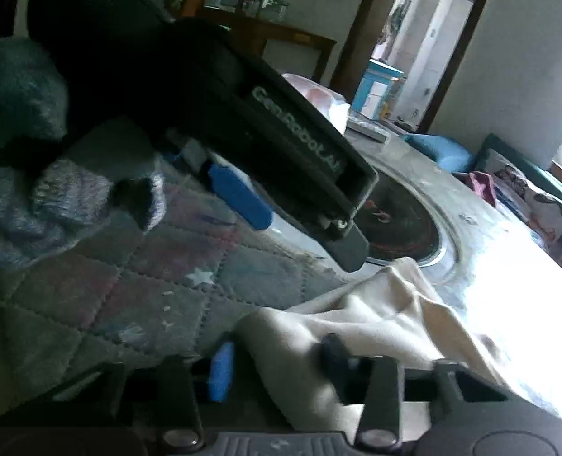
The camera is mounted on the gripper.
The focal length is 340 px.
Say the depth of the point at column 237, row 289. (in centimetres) Close to 20.5 cm.
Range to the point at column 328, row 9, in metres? It's about 2.199 m away.
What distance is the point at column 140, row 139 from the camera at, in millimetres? The camera is 111 mm from the point at column 140, row 139.
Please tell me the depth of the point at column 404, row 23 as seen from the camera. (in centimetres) I'd estimate 339.2 cm.
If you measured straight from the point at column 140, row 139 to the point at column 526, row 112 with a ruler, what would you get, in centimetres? Looks like 211.5 cm.
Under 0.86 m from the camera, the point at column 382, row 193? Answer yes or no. Yes.
